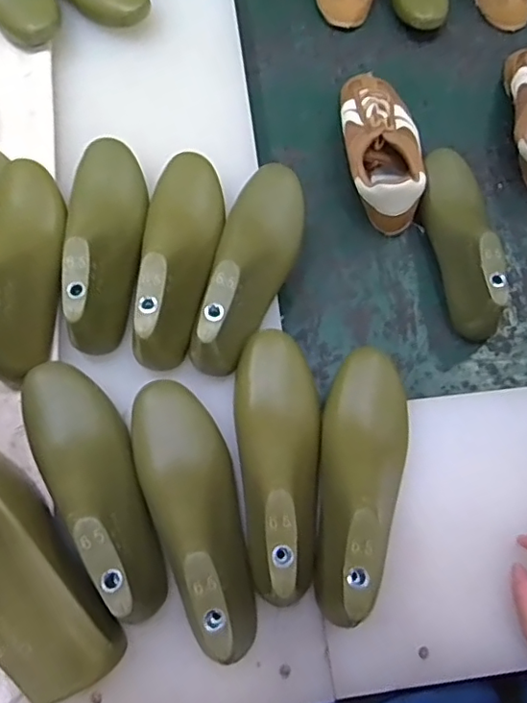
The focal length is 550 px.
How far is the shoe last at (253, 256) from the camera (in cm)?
53.4
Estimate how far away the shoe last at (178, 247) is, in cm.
54.3
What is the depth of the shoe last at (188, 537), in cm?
46.6
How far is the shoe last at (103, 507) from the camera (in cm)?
45.9
